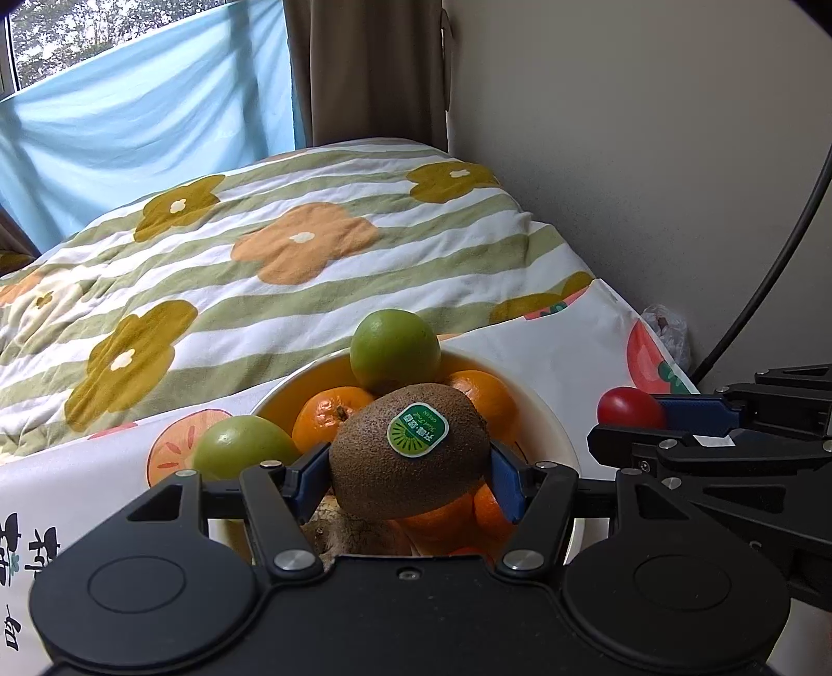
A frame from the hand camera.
Confirm or deny: the kiwi located at 377,482 is wider than 3 inches. Answer: No
Given the kiwi located at 377,482 and the bowl, return the one farther from the camera. Answer: The bowl
What depth would a depth sensor at the camera report for the floral quilt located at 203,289? Roughly is fine. Spell it out. Answer: Twenty-five inches
